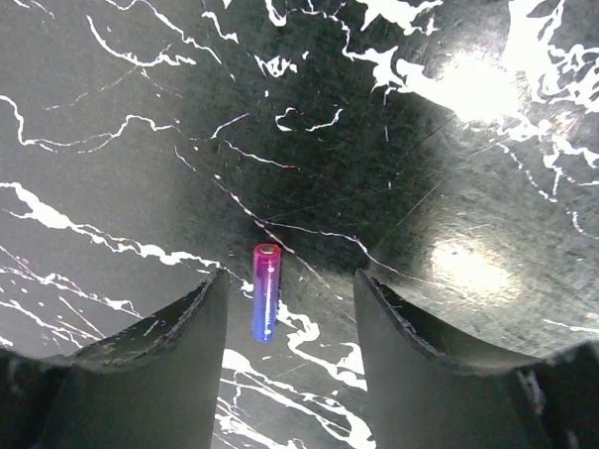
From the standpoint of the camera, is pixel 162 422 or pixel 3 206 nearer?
pixel 162 422

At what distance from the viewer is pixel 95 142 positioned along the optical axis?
15.2cm

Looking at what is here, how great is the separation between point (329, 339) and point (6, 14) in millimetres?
174

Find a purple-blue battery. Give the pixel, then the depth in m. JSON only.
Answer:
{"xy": [265, 292], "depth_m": 0.156}

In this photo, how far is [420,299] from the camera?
0.152 meters

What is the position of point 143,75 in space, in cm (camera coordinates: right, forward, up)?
(-5.5, 13.7, 5.3)

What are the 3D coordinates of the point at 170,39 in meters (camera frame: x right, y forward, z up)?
(-0.043, 0.130, 0.062)

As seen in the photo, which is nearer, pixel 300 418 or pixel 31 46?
pixel 31 46

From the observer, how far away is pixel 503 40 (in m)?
0.112

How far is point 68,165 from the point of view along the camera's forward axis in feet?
0.521

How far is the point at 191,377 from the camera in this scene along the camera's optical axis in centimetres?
9.4

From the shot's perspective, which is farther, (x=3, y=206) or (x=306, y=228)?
(x=3, y=206)

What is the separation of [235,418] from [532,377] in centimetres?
19.3

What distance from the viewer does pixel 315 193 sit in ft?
0.467

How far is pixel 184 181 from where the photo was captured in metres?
0.151

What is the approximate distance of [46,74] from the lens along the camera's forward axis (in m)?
0.144

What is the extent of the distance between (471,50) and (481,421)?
10.2 centimetres

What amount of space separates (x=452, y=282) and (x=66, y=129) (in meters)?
0.162
